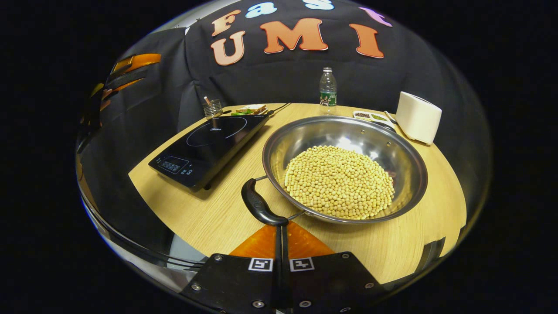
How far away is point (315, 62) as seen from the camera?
549mm

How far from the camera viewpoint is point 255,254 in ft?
0.265

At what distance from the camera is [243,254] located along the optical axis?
3.12 inches

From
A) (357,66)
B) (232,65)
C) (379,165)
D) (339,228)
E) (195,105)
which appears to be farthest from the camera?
(195,105)

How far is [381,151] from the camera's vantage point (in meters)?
0.249

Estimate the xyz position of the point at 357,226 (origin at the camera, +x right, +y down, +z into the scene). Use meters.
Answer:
(0.113, 0.111, 0.161)

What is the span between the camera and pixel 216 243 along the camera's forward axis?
0.160 meters

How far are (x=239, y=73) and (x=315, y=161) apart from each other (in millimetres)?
813

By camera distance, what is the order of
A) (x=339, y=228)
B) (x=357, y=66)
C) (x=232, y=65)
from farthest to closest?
(x=232, y=65), (x=357, y=66), (x=339, y=228)

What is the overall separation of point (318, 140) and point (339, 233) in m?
0.229

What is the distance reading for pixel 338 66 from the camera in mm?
522

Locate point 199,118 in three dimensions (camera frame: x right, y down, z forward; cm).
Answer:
(-65.8, -38.0, 95.0)

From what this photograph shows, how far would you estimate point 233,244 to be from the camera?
0.161 meters

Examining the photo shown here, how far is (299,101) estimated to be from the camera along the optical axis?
2.443ft

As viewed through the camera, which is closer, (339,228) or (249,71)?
(339,228)

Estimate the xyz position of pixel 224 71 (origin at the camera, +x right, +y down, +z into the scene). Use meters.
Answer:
(-0.367, -0.657, 0.686)

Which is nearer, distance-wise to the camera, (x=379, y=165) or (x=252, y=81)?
(x=379, y=165)

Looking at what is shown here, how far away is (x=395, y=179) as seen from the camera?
197mm

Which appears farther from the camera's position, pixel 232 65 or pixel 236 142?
pixel 232 65

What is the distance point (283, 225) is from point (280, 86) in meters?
0.806

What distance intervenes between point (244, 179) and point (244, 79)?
2.544 feet

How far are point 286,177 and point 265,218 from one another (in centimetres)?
12.3

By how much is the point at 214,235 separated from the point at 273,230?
0.408ft
